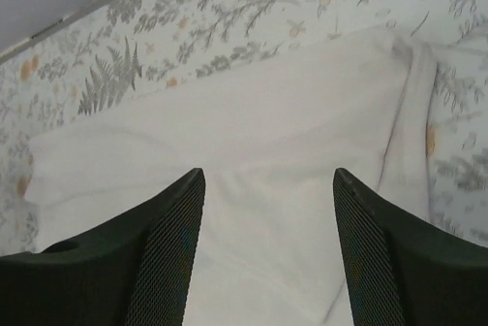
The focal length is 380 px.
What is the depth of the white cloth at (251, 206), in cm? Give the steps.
Actual span ≈ 20.8 cm
Edge pixels: (212, 76), (278, 293)
Span in pixels = √((278 − 212)² + (293 − 76)²) = 227 px
Depth = focal length × actual span / span in pixels = 380 × 20.8 / 227 = 34.8 cm
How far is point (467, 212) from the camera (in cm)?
23.6
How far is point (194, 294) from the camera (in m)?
0.372
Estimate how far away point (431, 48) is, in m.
0.257
